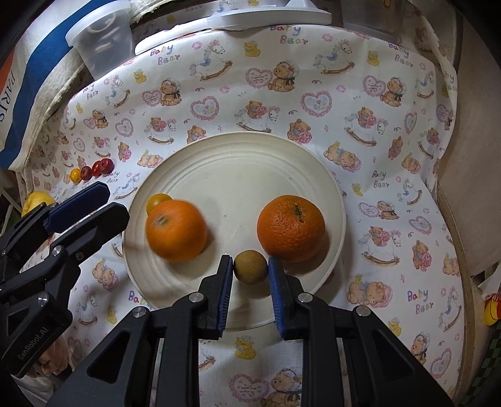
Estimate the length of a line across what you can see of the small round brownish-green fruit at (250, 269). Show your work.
Real size ≈ 2.4 cm
Edges: (250, 249), (250, 285)
Size in the image = 285 − 249 = 36 px
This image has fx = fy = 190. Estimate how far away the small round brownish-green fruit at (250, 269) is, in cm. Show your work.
Depth = focal length × real size / size in the image = 190 × 2.4 / 36 = 12.7 cm
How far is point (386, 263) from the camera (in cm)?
14.2
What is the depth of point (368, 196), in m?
0.208
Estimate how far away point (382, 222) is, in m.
0.172
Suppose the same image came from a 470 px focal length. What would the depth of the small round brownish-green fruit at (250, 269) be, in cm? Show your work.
Depth = focal length × real size / size in the image = 470 × 2.4 / 36 = 31.3 cm
